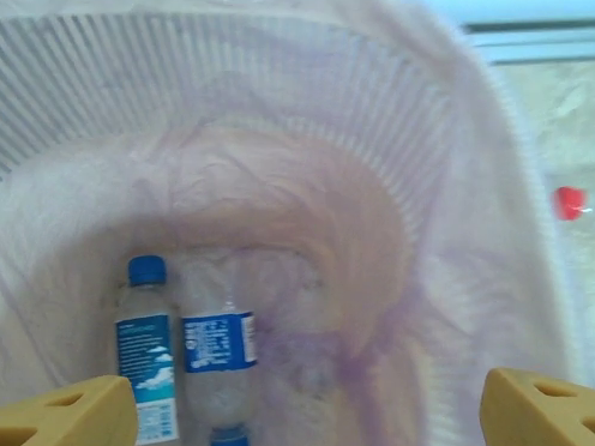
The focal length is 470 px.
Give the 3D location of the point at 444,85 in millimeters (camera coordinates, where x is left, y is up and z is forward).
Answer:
(-53, 50, 169)

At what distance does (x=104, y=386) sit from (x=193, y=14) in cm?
14.1

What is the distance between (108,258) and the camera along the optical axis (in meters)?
0.370

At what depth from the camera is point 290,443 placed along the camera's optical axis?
15.26 inches

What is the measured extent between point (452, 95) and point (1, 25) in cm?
16.7

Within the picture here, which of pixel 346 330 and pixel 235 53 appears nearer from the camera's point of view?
pixel 235 53

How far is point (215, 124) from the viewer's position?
0.240m

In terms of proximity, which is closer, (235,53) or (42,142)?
(235,53)

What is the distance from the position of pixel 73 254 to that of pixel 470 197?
26.9cm

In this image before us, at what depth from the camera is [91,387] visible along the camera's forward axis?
0.276ft

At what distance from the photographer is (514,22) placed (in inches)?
23.33

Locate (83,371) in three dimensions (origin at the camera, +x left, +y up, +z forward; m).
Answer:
(0.155, -0.108, 0.339)

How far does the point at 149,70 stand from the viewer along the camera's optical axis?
199 millimetres

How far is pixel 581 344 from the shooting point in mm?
131

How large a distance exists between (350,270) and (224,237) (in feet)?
0.377

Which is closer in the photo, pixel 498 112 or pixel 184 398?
pixel 498 112

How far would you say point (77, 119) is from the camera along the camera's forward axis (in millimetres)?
224
